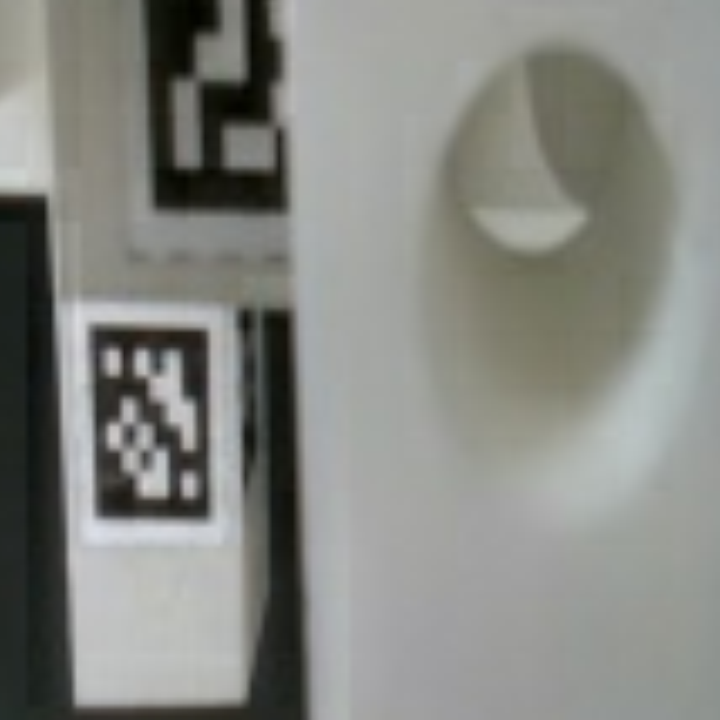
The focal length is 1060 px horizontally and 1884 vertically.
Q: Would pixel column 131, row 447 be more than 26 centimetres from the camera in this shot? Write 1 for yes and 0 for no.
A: 0
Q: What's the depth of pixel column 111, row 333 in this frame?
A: ~18.6 centimetres.
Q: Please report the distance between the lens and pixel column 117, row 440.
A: ~18.9 centimetres.
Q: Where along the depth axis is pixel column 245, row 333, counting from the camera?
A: ~19.4 centimetres.
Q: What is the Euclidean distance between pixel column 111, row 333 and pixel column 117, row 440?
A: ~1.1 centimetres.
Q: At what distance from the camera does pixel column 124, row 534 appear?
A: ~19.2 centimetres.
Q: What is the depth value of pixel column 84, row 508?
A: ~19.1 centimetres.
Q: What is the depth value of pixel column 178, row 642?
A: ~19.7 centimetres.
